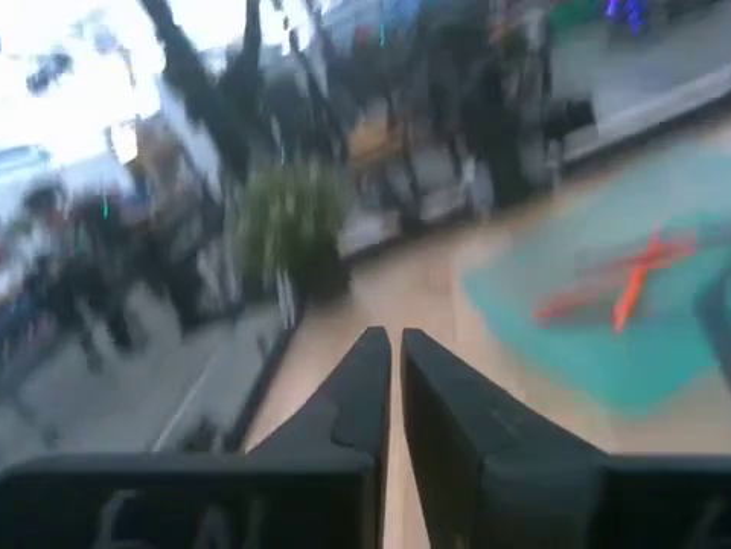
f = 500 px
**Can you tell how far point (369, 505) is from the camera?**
3.7 cm

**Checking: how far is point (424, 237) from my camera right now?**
79.7 cm

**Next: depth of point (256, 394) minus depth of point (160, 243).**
-31.7 cm

